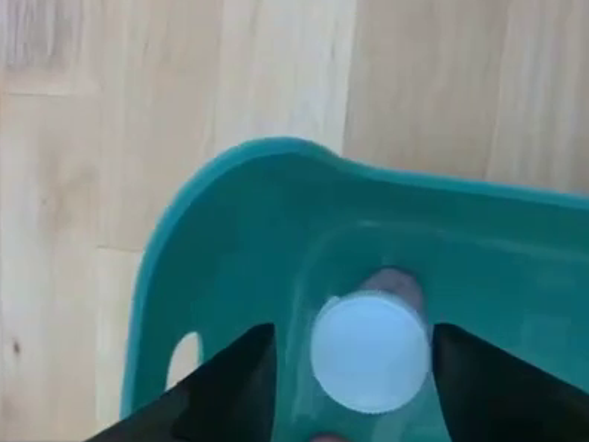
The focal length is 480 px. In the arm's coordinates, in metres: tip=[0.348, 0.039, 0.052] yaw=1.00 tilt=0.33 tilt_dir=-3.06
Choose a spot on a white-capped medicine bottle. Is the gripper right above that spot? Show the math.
White-capped medicine bottle: at (371, 350)
Going straight down, the gripper lands at: (357, 347)
Offset right in the image ≈ 0.004 m
Offset up in the image ≈ 0.001 m
Image right, in the arm's axes = (cos(yaw), sin(yaw)) = (cos(1.00), sin(1.00)) = (0.540, 0.841)
Image up, in the arm's axes = (-sin(yaw), cos(yaw)) = (-0.841, 0.540)
Move = offset right × image right + offset up × image up = 0.004 × (0.540, 0.841) + 0.001 × (-0.841, 0.540) = (0.001, 0.004) m
Goal = tip + move = (0.348, 0.039) + (0.001, 0.004) = (0.349, 0.043) m
Distance to move = √(0.001² + 0.004²) = 0.004 m
Lined up (within 0.02 m)? 0.004 < 0.02, so yes
